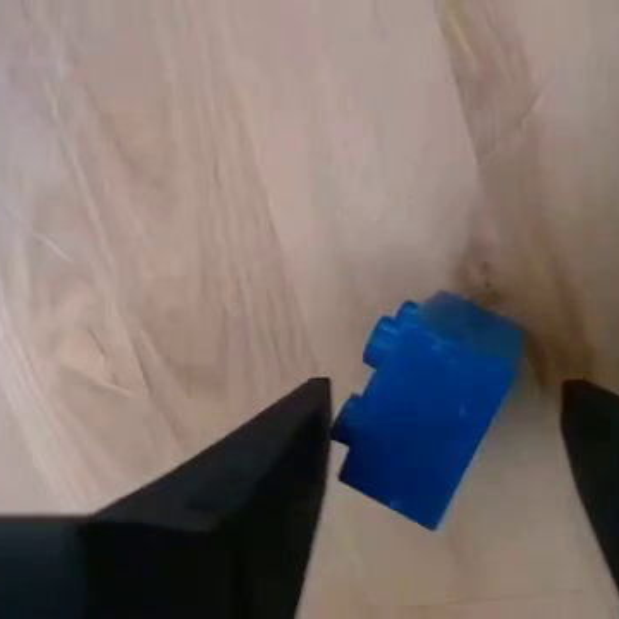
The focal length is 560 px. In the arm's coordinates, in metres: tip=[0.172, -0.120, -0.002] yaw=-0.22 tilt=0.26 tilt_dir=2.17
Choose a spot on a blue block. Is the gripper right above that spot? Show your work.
Blue block: at (439, 435)
Where the gripper would land: (446, 412)
Gap right in the image ≈ 0.000 m
Gap up in the image ≈ 0.001 m
Image right, in the arm's axes = (cos(yaw), sin(yaw)) = (cos(-0.22), sin(-0.22)) = (0.976, -0.218)
Image up, in the arm's axes = (-sin(yaw), cos(yaw)) = (0.218, 0.976)
Move = gap right * image right + gap up * image up = 0.000 * (0.976, -0.218) + 0.001 * (0.218, 0.976) = (0.000, 0.001) m
Goal = tip + move = (0.172, -0.120) + (0.000, 0.001) = (0.172, -0.119) m
Length of the move = sqrt(0.000^2 + 0.001^2) = 0.001 m
Lined up (within 0.02 m)? 0.001 < 0.02, so yes
